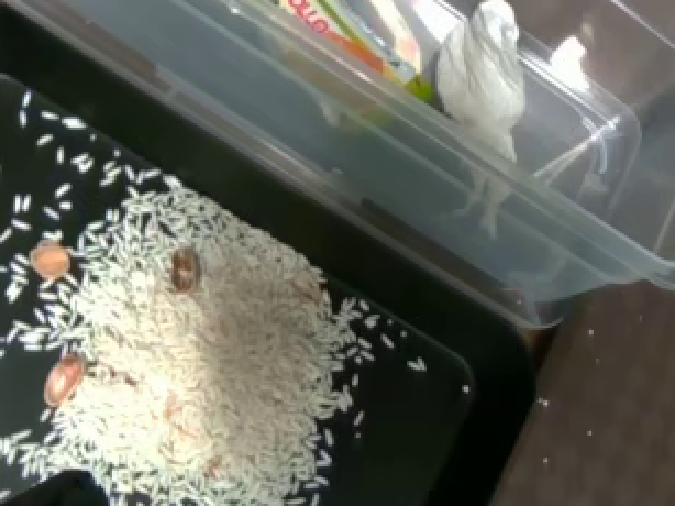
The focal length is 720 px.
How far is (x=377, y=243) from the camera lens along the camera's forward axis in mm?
311

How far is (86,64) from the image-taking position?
0.975ft

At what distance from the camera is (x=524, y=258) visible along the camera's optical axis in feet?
1.006

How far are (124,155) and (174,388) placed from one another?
0.333ft

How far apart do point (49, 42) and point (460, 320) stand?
20.2 cm

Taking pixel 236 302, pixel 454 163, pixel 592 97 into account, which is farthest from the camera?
pixel 592 97

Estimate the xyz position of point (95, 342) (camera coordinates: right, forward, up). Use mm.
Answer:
(-93, 294, -35)

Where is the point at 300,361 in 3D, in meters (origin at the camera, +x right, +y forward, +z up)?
(-0.015, 0.308, -0.046)

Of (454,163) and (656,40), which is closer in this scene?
(454,163)

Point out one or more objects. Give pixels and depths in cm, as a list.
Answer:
- tissue (480, 67): 33.2 cm

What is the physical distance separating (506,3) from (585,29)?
1.72 inches

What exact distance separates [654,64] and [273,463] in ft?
0.845

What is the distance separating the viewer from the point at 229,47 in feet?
0.933

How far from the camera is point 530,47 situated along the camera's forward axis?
0.377 meters

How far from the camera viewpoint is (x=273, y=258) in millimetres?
318

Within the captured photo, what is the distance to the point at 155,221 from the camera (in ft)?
1.025

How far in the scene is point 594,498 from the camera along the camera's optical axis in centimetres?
32.0

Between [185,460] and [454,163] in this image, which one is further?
[185,460]
